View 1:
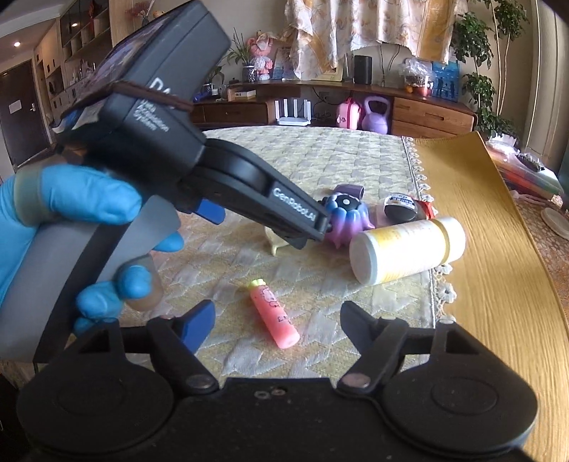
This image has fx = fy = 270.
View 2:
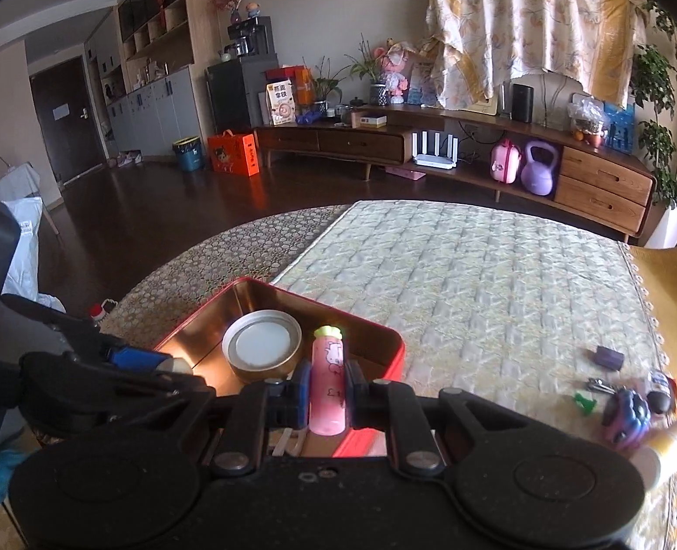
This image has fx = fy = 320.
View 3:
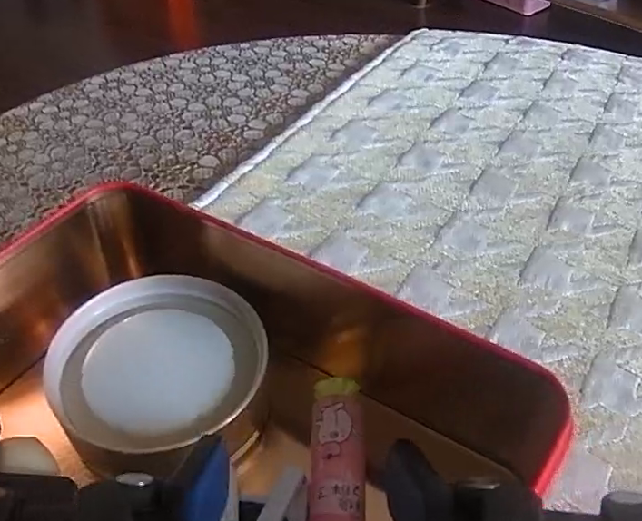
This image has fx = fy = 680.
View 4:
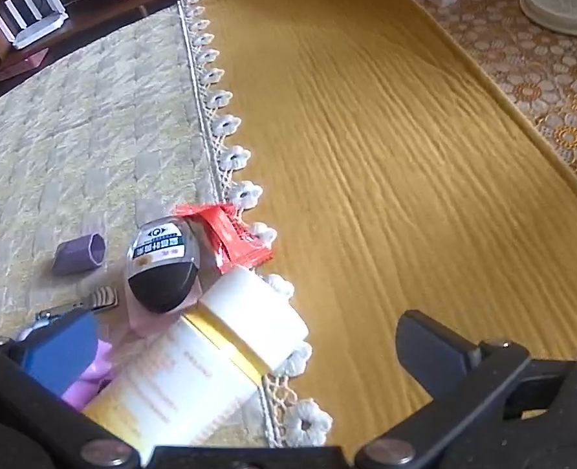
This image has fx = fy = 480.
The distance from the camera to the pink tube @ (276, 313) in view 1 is 180 mm.
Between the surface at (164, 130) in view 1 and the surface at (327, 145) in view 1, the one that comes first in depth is the surface at (164, 130) in view 1.
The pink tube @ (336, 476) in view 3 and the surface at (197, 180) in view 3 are 213 mm apart.
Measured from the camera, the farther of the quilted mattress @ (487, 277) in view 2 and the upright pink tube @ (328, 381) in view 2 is the quilted mattress.
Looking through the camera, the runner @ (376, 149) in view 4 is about 275 mm away.
